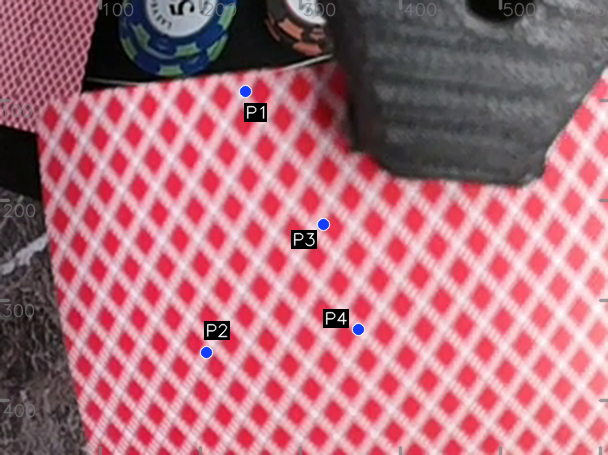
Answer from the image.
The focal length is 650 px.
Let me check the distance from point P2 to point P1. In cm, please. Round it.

3 centimetres

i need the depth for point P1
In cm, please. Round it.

Around 6 centimetres.

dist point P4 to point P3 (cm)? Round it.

Best guess: 1 centimetre.

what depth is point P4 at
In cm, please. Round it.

I'd say 6 centimetres.

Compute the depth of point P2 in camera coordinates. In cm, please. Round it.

It's 7 centimetres away.

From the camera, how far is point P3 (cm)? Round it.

Roughly 6 centimetres.

